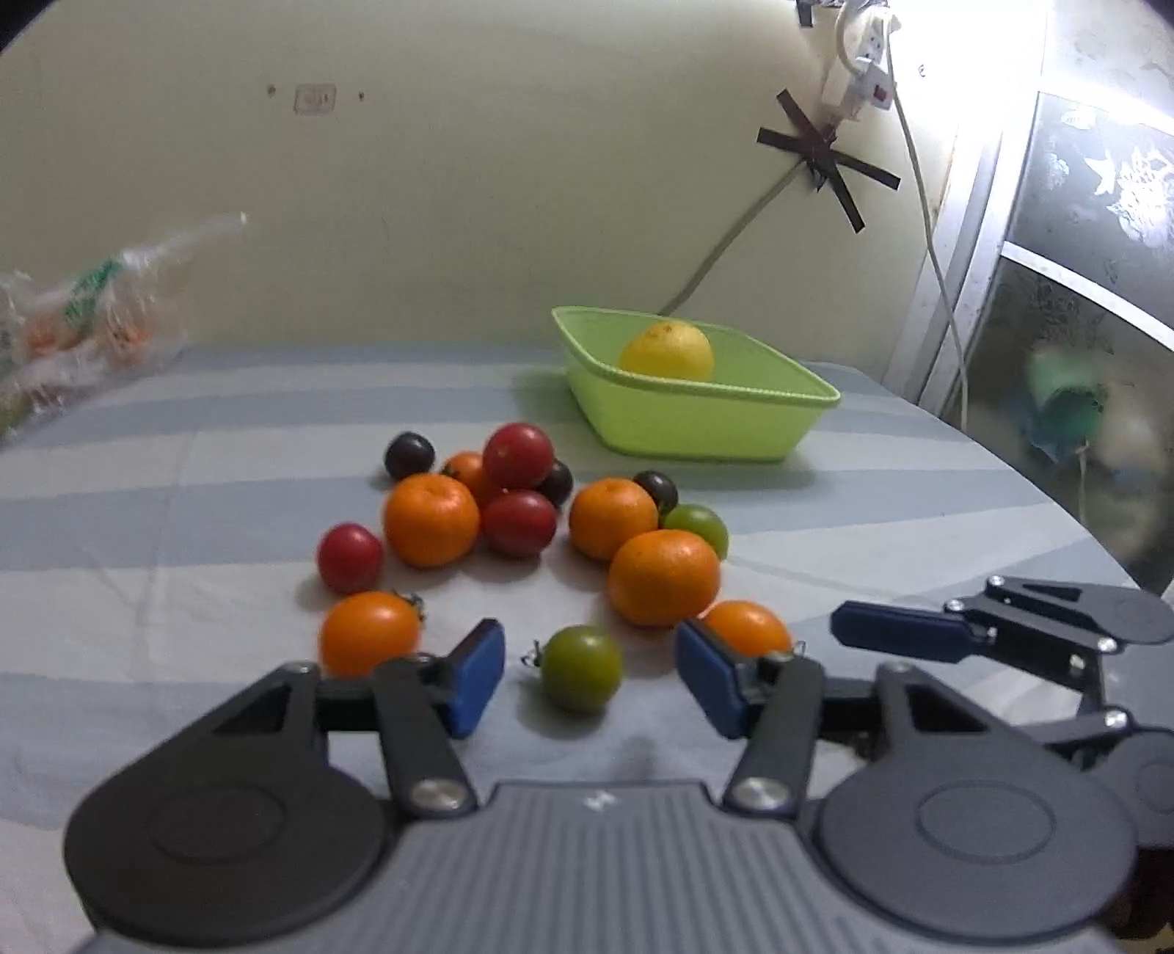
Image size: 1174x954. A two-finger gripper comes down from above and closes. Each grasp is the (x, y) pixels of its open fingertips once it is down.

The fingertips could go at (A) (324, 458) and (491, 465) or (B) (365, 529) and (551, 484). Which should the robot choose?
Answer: B

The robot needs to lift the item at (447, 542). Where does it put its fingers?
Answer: [[363, 519], [559, 491]]

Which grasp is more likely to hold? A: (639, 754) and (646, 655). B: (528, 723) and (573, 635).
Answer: B

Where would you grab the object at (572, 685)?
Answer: [[504, 659], [644, 706]]

